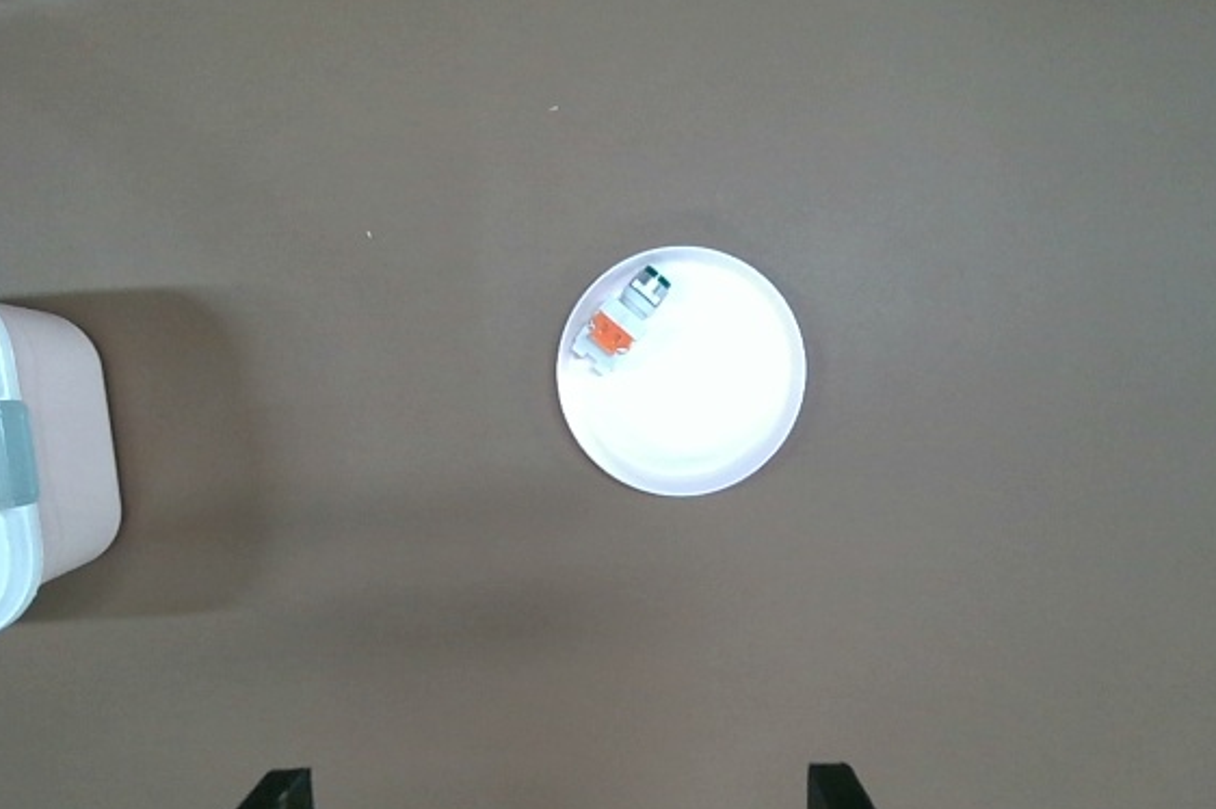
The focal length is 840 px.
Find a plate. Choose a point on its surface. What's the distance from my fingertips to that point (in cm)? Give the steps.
Where the fingertips would meet: at (562, 782), depth ≈ 16.4 cm
Plate: at (695, 407), depth ≈ 63.9 cm
Forward = object depth − fingertip depth = 63.9 − 16.4 = 47.5 cm
Right of the fingertips ≈ 7.0 cm
Down from the fingertips ≈ -11.3 cm
Total distance = √(forward² + right² + down²) = √(47.5² + 7.0² + (-11.3)²) = 49.3 cm
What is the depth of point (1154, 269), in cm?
62.0
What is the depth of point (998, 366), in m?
0.632
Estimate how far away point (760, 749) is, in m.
0.675
